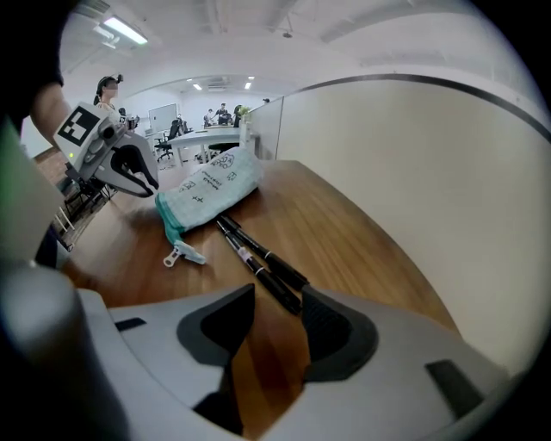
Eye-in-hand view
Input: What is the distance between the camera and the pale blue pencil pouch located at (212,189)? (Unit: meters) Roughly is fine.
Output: Close to 0.19 m.
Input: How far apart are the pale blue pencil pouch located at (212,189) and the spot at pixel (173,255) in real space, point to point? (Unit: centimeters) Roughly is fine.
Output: About 11 cm apart.
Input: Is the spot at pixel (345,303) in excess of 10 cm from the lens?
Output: no
